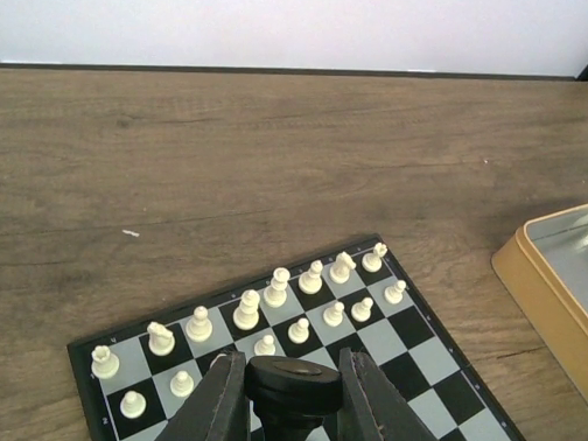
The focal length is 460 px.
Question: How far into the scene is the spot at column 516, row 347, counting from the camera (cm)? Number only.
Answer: 41

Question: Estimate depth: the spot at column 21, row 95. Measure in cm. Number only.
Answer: 48

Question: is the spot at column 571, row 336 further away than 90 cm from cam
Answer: No

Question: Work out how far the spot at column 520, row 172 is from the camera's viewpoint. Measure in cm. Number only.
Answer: 57

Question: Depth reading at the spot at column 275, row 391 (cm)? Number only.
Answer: 9

